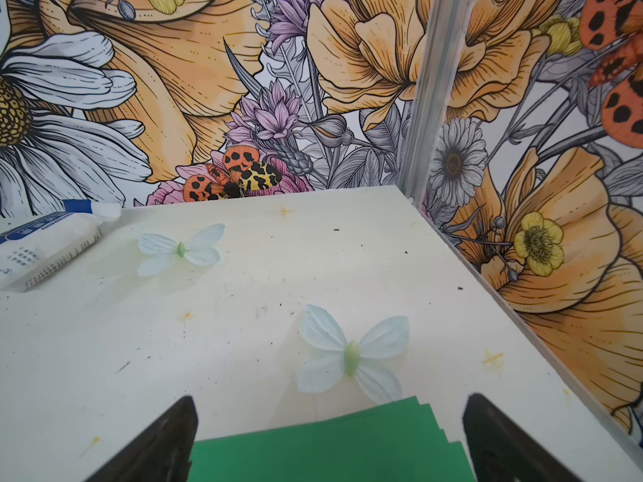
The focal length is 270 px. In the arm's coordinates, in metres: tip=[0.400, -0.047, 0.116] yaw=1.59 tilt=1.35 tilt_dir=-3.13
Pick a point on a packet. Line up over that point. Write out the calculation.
Packet: at (14, 260)
Spot straight below the gripper: below the image
Error right in the image ≈ -0.311 m
Error up in the image ≈ 0.157 m
Image right, in the arm's axes = (cos(yaw), sin(yaw)) = (cos(1.59), sin(1.59)) = (-0.019, 1.000)
Image up, in the arm's axes = (-sin(yaw), cos(yaw)) = (-1.000, -0.019)
Move = error right × image right + error up × image up = -0.311 × (-0.019, 1.000) + 0.157 × (-1.000, -0.019) = (-0.151, -0.314) m
Goal = tip + move = (0.400, -0.047) + (-0.151, -0.314) = (0.249, -0.361) m
Length of the move = √((-0.151)² + (-0.314)²) = 0.348 m
Lined up before the move (within 0.02 m)? 0.348 ≥ 0.02, so no
